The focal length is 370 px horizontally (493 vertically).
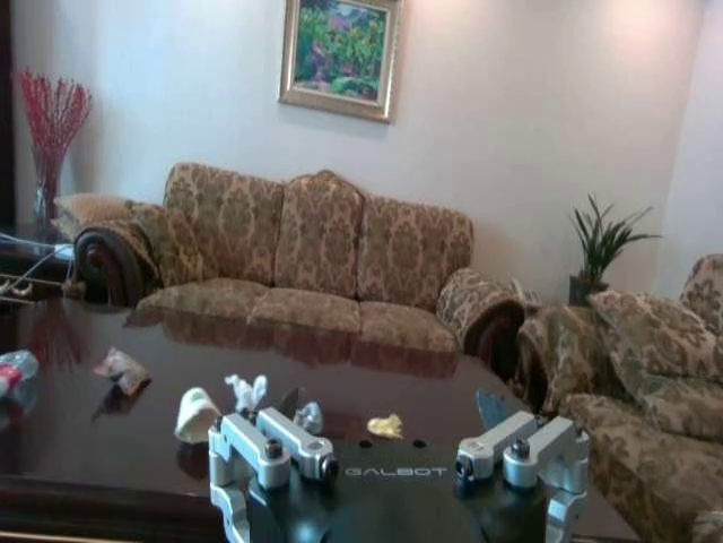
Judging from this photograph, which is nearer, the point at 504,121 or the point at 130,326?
the point at 130,326

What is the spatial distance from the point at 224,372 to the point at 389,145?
1931 mm

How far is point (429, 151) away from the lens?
266.9 centimetres

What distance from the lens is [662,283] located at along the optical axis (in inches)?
110.33

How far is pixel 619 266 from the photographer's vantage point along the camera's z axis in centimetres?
284.7

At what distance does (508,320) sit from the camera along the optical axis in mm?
1860

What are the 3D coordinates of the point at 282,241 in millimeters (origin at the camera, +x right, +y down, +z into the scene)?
(-537, -166, 2364)

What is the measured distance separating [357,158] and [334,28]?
67.1cm

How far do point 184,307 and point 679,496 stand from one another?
1930 mm

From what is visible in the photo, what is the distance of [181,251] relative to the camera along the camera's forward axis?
6.499 feet

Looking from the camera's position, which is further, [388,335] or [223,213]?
[223,213]

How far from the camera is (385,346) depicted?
1.471 metres

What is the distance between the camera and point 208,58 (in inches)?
99.23

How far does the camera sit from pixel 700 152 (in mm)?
2601

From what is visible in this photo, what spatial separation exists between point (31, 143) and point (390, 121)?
2.482 meters

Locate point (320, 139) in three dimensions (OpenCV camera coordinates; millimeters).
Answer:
(-331, -728, 2627)

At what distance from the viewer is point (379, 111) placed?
2.612m

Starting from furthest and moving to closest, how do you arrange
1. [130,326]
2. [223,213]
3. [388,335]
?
1. [223,213]
2. [388,335]
3. [130,326]

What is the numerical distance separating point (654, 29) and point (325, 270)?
8.864 ft

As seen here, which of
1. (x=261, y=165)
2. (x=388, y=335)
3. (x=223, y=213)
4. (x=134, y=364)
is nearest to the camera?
(x=134, y=364)

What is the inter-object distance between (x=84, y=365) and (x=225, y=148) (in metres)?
1.857

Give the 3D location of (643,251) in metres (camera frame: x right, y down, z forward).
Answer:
(2.151, -0.139, 2.852)

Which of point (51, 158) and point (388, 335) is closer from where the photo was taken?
point (388, 335)
